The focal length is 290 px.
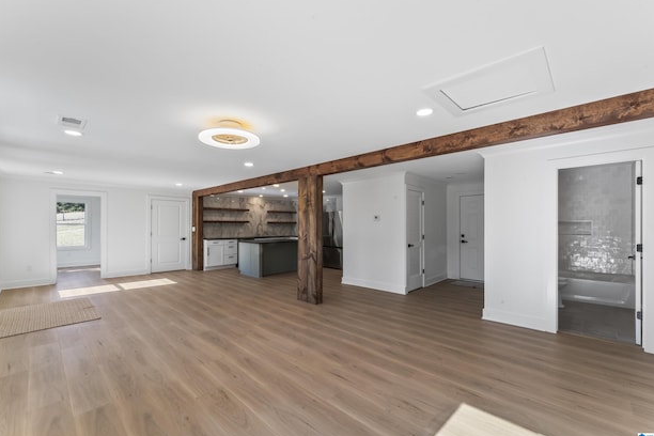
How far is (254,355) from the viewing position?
2891 millimetres

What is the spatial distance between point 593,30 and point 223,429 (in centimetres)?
313

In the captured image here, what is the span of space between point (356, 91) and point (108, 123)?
2493 millimetres

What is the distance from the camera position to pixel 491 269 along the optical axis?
13.2 feet

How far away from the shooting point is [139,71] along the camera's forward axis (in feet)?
6.04

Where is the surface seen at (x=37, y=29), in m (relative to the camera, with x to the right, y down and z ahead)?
(-1.48, -0.97, 1.43)

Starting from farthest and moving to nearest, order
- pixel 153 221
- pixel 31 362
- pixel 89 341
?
pixel 153 221 → pixel 89 341 → pixel 31 362

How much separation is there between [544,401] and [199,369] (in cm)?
282

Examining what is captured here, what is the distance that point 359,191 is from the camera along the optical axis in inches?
248

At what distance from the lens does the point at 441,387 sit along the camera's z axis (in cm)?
234

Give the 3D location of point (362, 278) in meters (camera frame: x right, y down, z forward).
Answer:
(0.77, 1.31, 6.20)

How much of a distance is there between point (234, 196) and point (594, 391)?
353 inches

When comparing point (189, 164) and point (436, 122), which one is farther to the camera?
point (189, 164)

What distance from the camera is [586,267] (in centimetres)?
515

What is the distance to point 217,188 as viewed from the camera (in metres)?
7.46

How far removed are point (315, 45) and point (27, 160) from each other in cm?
549

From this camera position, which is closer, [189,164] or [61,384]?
[61,384]

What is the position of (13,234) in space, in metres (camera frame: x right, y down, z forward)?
(-6.64, 0.35, 5.93)

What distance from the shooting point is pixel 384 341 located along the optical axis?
10.7 feet

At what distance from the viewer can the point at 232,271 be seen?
8.00 m

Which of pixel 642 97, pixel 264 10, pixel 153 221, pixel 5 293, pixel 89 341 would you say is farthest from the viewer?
pixel 153 221

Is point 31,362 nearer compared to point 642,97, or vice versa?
point 642,97

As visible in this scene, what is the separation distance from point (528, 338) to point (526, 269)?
861 millimetres
